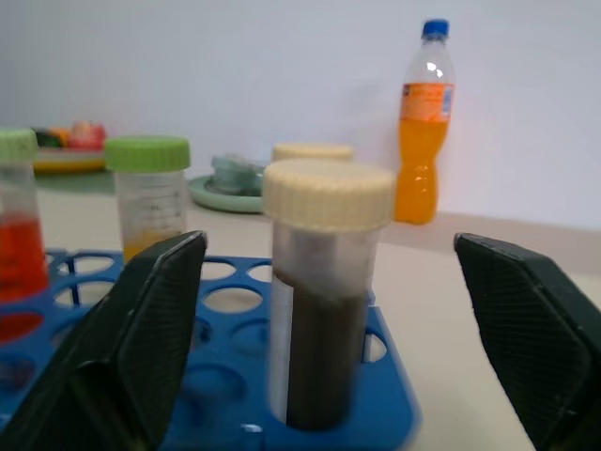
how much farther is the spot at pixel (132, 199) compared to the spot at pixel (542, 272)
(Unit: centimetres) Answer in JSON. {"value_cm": 8.1}
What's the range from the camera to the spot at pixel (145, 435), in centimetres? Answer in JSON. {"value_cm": 6.3}
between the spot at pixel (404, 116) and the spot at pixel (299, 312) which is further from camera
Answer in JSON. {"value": "spot at pixel (404, 116)"}
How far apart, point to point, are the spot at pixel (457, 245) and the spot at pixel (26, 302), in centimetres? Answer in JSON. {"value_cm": 17.6}
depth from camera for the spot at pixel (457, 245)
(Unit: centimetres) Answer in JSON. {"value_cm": 9.9}
